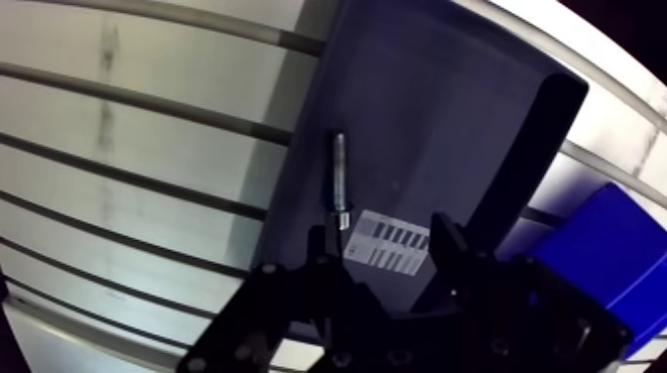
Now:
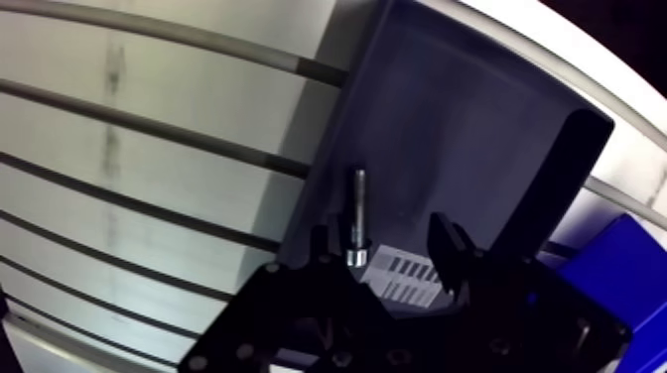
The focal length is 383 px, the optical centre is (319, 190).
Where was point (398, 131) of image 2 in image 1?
[375, 97]
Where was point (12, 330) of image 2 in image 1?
[12, 313]
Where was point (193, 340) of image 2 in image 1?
[186, 314]
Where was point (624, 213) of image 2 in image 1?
[609, 182]
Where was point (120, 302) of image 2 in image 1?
[115, 277]
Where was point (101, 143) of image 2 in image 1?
[96, 119]
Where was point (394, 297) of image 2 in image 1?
[380, 264]
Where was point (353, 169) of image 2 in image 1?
[333, 132]
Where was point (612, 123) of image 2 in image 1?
[587, 86]
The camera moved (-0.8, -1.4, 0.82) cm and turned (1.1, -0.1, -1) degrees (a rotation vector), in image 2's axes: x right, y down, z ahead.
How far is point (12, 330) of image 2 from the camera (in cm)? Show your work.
In image 1: (12, 313)
Lens distortion: too large to triangulate
Depth by eye ≈ 25.3 cm
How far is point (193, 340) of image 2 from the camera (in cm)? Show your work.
In image 1: (186, 314)
Lens distortion: too large to triangulate
Depth by eye ≈ 25.5 cm
